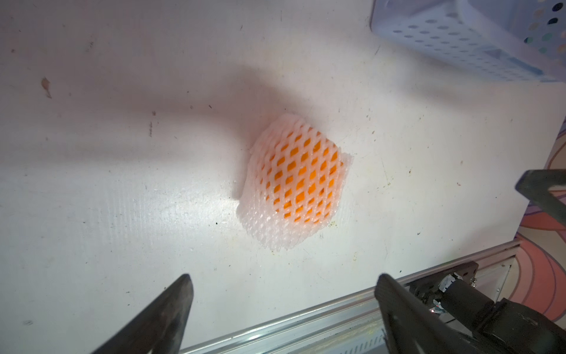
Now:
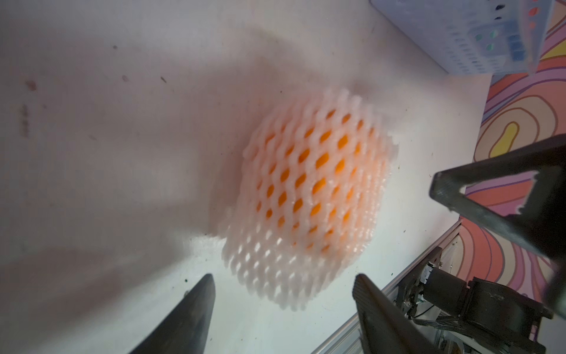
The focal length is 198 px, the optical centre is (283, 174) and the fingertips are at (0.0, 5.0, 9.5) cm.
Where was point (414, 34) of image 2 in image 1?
[425, 50]
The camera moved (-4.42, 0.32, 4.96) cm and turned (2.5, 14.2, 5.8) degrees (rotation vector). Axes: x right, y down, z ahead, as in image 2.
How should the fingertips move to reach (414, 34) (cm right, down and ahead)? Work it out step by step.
Match in image 1: (425, 50)
Lens distortion: small
Without the rotation = (425, 50) rotated by (-2.5, -14.2, -5.8) degrees = (348, 66)
Parallax in x = 348 - 414 = -66 px
Pixels from centre = 348 - 283 = 65 px
Depth = (focal length * move right - pixels from centre * move ahead) / parallax = (198 * (-4.42) - 65 * 4.96) / (-66) = (-875.16 - 322.4) / (-66) = -1197.56 / (-66) = 18.1 cm
Right of the camera: about 12.0 cm
Down from the camera: about -12.0 cm
From the fingertips = (right, down, depth) - fingertips = (12.0, -12.0, 18.1) - (0.0, 5.0, 9.5) = (12.0, -17.0, 8.6) cm
Between the fingers? no
